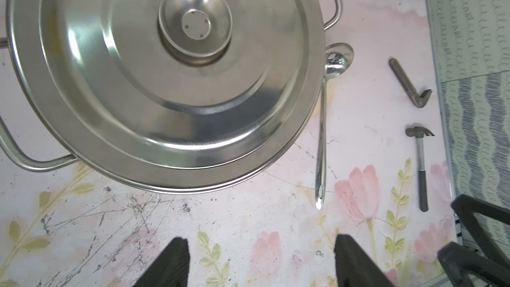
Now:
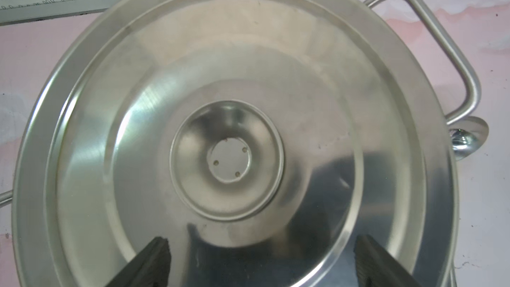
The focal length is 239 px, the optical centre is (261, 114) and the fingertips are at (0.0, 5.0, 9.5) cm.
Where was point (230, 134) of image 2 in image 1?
[197, 8]
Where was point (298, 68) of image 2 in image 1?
out of view
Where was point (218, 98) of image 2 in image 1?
out of view
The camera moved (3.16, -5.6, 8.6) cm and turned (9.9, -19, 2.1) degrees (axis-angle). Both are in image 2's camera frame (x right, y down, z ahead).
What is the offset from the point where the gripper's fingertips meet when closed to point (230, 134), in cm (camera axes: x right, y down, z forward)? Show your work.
Match in image 1: (197, 8)
Lens distortion: small, but non-square pixels can throw off triangulation
Estimated depth ≈ 13.4 cm
Right of the camera = (x − centre x) × depth ÷ focal length = (230 − 261) × 13.4 ÷ 239 = -1.7 cm
Down from the camera = (y − centre y) × depth ÷ focal length = (134 − 114) × 13.4 ÷ 239 = 1.1 cm
From the fingertips = (right, down, depth) − fingertips = (-1.7, 1.1, 13.4) − (0.0, 5.0, 9.5) = (-1.7, -3.9, 3.9) cm
Would closing now pinch that exact spot? no
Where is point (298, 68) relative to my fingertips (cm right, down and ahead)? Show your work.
Match in image 1: out of view, so can't triangulate
Estimated depth ≈ 14.4 cm
Right of the camera ≈ 2.2 cm
Down from the camera ≈ -2.6 cm
From the fingertips = (right, down, depth) − fingertips = (2.2, -2.6, 14.4) − (0.0, 5.0, 9.5) = (2.2, -7.6, 4.9) cm
Would closing now pinch that exact spot? no
